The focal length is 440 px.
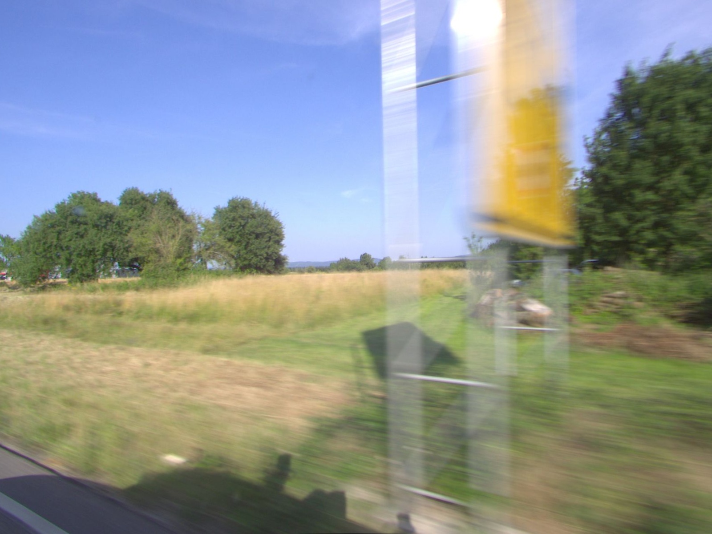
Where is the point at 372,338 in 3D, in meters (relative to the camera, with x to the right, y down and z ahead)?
(0.40, 1.69, 10.62)

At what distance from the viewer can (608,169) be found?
16204 mm

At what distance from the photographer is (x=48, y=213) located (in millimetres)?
41672

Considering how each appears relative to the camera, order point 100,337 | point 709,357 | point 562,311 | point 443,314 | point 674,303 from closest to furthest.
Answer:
point 709,357, point 100,337, point 562,311, point 674,303, point 443,314

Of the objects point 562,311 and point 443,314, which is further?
point 443,314

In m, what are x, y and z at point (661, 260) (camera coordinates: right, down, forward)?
(11.23, -0.24, 16.27)

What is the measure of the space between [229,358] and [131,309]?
357 inches

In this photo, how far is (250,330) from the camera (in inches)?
457

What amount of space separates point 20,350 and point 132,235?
37295mm

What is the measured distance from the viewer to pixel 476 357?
8743 mm

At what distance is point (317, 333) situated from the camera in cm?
1164

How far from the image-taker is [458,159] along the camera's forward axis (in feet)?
8.25

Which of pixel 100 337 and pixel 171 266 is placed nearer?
pixel 100 337

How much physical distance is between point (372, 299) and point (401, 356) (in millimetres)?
8380

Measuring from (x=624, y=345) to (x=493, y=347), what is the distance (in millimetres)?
2457

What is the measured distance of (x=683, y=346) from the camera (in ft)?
26.2

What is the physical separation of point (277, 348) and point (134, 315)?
814 centimetres

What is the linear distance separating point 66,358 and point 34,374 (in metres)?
2.18

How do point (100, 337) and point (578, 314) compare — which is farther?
point (578, 314)

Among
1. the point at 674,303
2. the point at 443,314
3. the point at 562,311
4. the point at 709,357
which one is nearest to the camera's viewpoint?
the point at 709,357

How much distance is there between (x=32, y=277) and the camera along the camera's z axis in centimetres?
3921

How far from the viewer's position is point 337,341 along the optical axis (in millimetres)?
10470

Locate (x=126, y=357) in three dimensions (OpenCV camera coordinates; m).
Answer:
(-4.73, 1.79, 8.89)
